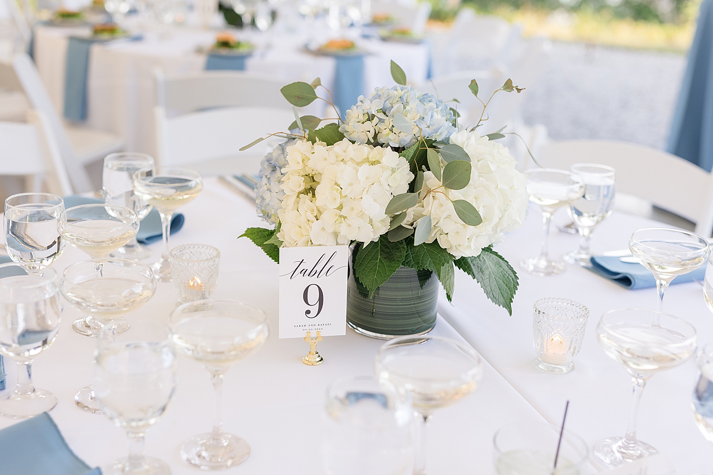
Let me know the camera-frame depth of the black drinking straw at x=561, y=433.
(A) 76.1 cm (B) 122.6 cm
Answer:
A
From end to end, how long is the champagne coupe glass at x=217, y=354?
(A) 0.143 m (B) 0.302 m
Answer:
A
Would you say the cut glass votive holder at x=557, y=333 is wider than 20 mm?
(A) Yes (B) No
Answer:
A
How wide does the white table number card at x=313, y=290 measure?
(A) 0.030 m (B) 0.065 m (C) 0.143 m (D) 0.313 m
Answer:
B
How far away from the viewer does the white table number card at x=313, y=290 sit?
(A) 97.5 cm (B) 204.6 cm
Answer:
A
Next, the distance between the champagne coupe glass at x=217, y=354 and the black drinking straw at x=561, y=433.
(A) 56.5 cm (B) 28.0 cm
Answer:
B
